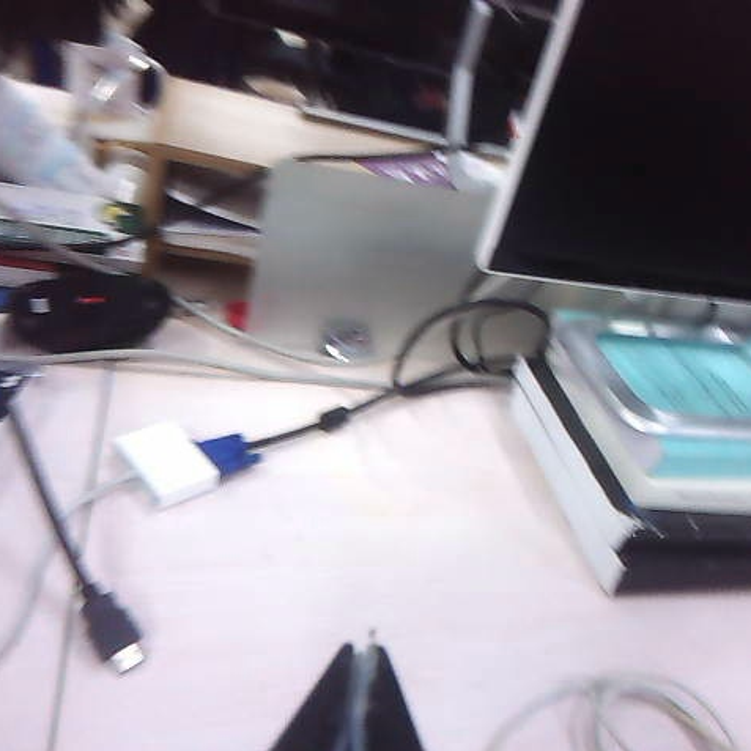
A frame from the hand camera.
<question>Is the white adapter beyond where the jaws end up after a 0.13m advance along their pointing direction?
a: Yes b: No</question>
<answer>a</answer>
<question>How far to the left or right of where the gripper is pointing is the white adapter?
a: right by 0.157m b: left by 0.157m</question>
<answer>b</answer>
